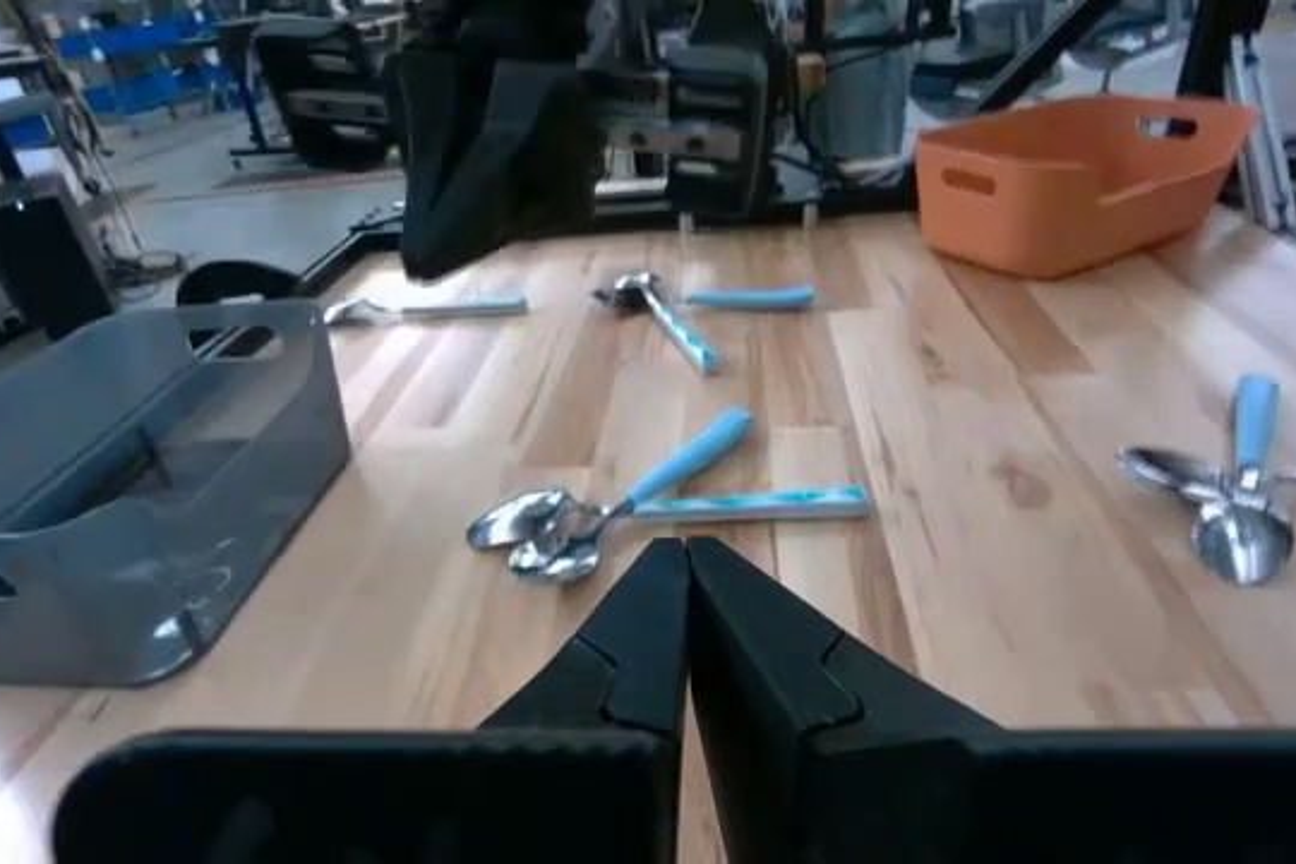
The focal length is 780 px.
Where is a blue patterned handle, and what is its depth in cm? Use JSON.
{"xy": [836, 502], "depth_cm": 32.8}
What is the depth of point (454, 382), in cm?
49.2
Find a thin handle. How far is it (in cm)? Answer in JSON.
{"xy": [783, 298], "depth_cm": 52.2}
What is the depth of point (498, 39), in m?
0.26
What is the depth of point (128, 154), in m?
4.82
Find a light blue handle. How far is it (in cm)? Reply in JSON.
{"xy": [723, 435], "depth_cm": 38.3}
